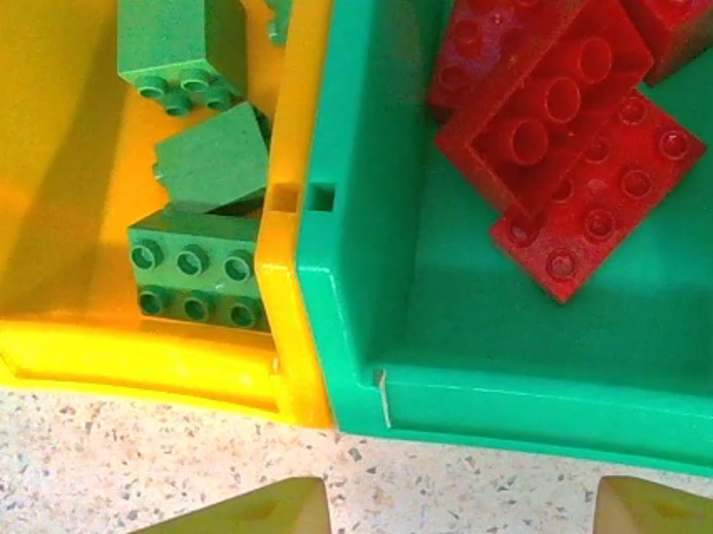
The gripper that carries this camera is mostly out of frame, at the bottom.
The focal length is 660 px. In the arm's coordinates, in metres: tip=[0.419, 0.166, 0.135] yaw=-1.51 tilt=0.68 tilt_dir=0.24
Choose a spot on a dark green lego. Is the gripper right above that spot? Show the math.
Dark green lego: at (211, 164)
Where the gripper would land: (508, 459)
Offset right in the picture ~ -0.098 m
Offset up in the picture ~ 0.095 m
Picture right, in the arm's axes = (cos(yaw), sin(yaw)) = (cos(-1.51), sin(-1.51)) = (0.061, -0.998)
Picture up, in the arm's axes = (-sin(yaw), cos(yaw)) = (0.998, 0.061)
Move = offset right * picture right + offset up * picture up = -0.098 * (0.061, -0.998) + 0.095 * (0.998, 0.061) = (0.089, 0.104) m
Goal = tip + move = (0.419, 0.166) + (0.089, 0.104) = (0.508, 0.270) m
Distance to move = sqrt(0.089**2 + 0.104**2) = 0.137 m
Lined up (within 0.02 m)? 0.137 >= 0.02, so no
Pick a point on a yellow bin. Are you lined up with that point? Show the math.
Yellow bin: at (34, 144)
Where the gripper would land: (508, 459)
Offset right in the picture ~ -0.149 m
Offset up in the picture ~ 0.098 m
Picture right, in the arm's axes = (cos(yaw), sin(yaw)) = (cos(-1.51), sin(-1.51)) = (0.061, -0.998)
Picture up, in the arm's axes = (-sin(yaw), cos(yaw)) = (0.998, 0.061)
Move = offset right * picture right + offset up * picture up = -0.149 * (0.061, -0.998) + 0.098 * (0.998, 0.061) = (0.089, 0.155) m
Goal = tip + move = (0.419, 0.166) + (0.089, 0.155) = (0.508, 0.321) m
Distance to move = sqrt(0.089**2 + 0.155**2) = 0.179 m
Lined up (within 0.02 m)? 0.179 >= 0.02, so no
